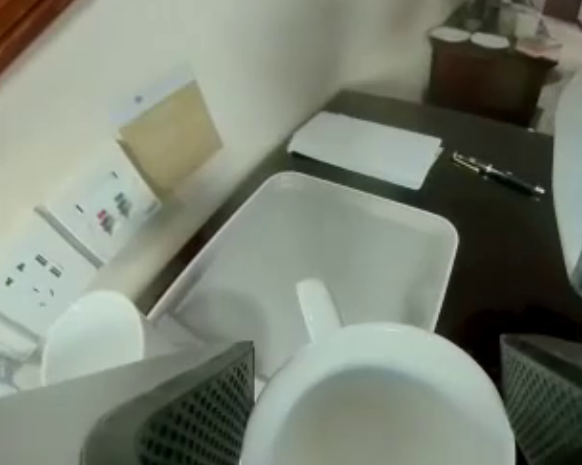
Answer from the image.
- camera distance: the spot at (190, 379) less than the white tray seen at (368, 228)?
- Yes
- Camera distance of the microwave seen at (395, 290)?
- I can't spot any microwave.
